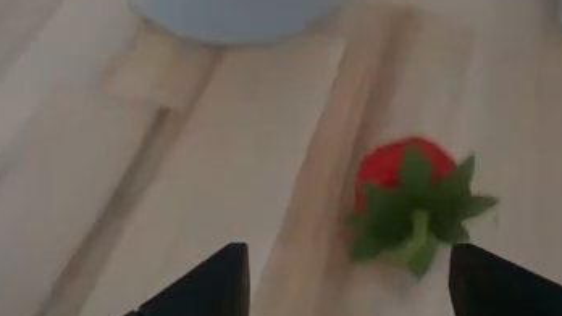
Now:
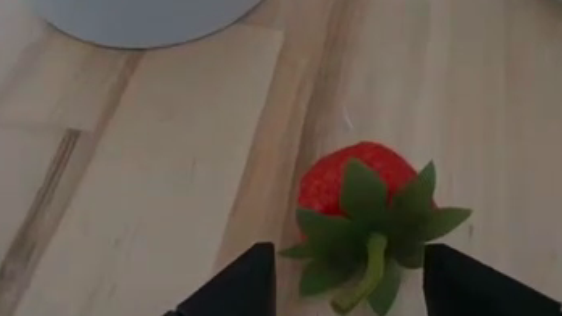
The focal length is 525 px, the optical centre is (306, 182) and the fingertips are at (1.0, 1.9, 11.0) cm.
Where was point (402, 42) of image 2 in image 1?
[448, 59]
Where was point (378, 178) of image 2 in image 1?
[427, 164]
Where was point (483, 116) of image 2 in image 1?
[515, 127]
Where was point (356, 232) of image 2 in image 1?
[405, 208]
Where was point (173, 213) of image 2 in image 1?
[247, 183]
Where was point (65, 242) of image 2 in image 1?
[154, 201]
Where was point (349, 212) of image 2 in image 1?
[402, 189]
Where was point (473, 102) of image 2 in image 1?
[507, 114]
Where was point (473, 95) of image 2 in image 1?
[508, 109]
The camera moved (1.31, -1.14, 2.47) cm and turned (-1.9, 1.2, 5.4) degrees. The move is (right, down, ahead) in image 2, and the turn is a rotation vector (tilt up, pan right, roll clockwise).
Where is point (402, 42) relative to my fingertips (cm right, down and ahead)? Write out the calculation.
In image 1: (448, 59)
Lens distortion: small
With the camera's turn undone = (448, 59) rotated by (1.9, -1.2, -5.4) degrees = (424, 29)
Shift in x = 424 - 402 = 22 px
Pixels from centre = 424 - 306 = 118 px
Depth = (focal length * move right - pixels from centre * move ahead) / shift = (525 * 1.31 - 118 * 2.47) / 22 = (687.75 - 291.46) / 22 = 396.29 / 22 = 18.0 cm
Right of the camera = (x - centre x) * depth / focal length = (402 - 306) * 18.0 / 525 = 3.3 cm
Down from the camera = (y - centre y) * depth / focal length = (42 - 182) * 18.0 / 525 = -4.8 cm
Offset = (right, down, depth) - fingertips = (3.3, -4.8, 18.0) - (1.0, 1.9, 11.0) = (2.3, -6.7, 7.0) cm
Would closing now pinch that exact spot? no
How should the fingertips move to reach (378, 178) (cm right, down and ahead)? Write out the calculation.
In image 1: (427, 164)
Lens distortion: small
With the camera's turn undone = (427, 164) rotated by (1.9, -1.2, -5.4) degrees = (413, 136)
Shift in y = 136 - 178 = -42 px
Pixels from centre = 136 - 182 = -46 px
Depth = (focal length * move down - pixels from centre * move ahead) / shift = (525 * (-1.14) - (-46) * 2.47) / (-42) = (-598.5 - (-113.62)) / (-42) = -484.88 / (-42) = 11.5 cm
Right of the camera = (x - centre x) * depth / focal length = (378 - 306) * 11.5 / 525 = 1.6 cm
Down from the camera = (y - centre y) * depth / focal length = (178 - 182) * 11.5 / 525 = -0.1 cm
Offset = (right, down, depth) - fingertips = (1.6, -0.1, 11.5) - (1.0, 1.9, 11.0) = (0.6, -2.0, 0.5) cm
Would closing now pinch that exact spot? maybe
